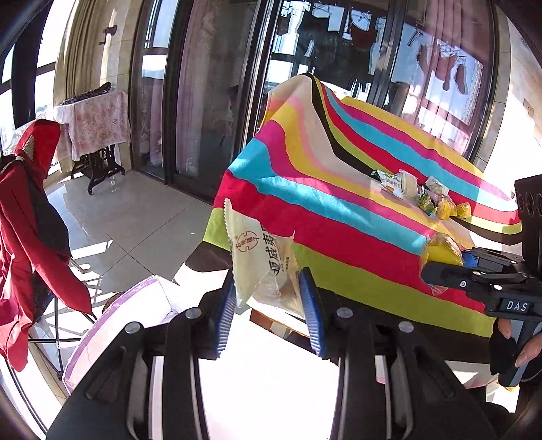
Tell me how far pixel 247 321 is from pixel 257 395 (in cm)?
14.7

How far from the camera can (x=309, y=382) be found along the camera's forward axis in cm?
26.3

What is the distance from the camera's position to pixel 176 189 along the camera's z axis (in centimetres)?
143.9

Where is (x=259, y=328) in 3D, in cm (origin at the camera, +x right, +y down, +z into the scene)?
(-1.3, 13.3, 23.8)

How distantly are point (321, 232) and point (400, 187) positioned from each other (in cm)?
26.3

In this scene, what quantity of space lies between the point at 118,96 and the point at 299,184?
1.585 meters

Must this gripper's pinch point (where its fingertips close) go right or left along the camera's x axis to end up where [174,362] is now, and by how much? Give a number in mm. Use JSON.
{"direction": "left", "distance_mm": 29}

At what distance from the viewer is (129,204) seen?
1.206 m

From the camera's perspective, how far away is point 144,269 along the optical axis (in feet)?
2.873

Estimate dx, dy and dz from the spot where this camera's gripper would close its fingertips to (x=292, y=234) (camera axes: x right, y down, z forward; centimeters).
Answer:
(2.4, -2.2, 8.5)

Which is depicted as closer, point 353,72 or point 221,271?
point 221,271

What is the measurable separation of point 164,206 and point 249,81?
93.4cm

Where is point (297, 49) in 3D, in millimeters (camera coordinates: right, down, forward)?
(129, -800, 712)

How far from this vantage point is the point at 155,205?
125.1cm

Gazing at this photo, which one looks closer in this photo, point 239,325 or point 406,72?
point 239,325

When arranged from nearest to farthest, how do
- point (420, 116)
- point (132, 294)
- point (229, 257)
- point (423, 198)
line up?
1. point (229, 257)
2. point (132, 294)
3. point (423, 198)
4. point (420, 116)

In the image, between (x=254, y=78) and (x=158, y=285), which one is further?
(x=254, y=78)

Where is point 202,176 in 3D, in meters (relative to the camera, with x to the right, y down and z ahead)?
(-0.480, -0.332, 1.412)

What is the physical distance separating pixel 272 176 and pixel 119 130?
1564 mm

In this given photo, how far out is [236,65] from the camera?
3.019ft

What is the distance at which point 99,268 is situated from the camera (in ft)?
2.590

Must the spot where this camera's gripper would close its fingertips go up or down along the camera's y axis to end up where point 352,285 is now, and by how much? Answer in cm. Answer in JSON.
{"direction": "down", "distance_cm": 2.3}

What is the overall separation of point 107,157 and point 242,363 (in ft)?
5.892

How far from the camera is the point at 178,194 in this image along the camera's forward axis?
4.552ft

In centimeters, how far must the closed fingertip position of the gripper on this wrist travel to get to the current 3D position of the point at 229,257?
6.5

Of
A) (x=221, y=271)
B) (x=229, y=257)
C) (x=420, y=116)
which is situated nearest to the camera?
(x=229, y=257)

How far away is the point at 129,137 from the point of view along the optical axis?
1.282 m
